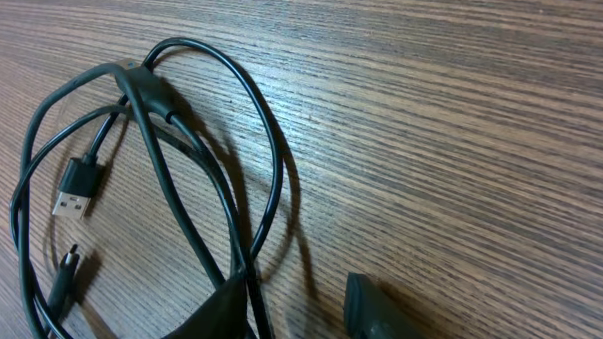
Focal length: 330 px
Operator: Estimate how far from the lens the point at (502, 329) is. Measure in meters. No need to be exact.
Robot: About 0.08 meters
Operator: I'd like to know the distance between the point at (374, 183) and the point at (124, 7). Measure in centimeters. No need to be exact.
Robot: About 16 centimeters
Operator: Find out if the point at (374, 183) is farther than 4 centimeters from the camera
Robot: Yes
